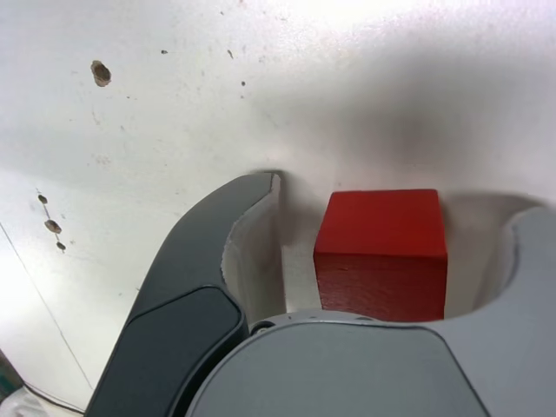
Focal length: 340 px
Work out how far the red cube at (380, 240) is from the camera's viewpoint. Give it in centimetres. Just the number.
11.2

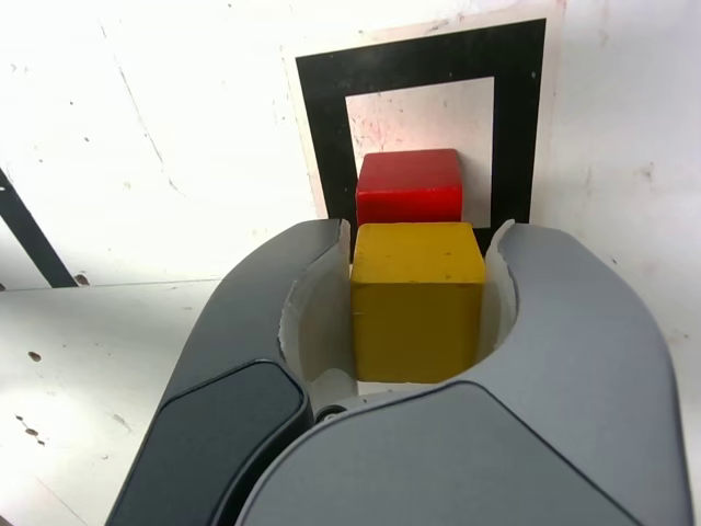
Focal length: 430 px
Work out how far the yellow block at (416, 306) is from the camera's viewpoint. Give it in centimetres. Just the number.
12.1

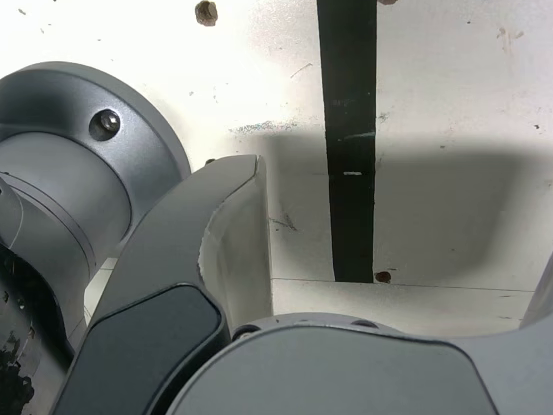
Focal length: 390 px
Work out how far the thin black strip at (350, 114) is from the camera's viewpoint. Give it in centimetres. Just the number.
15.6

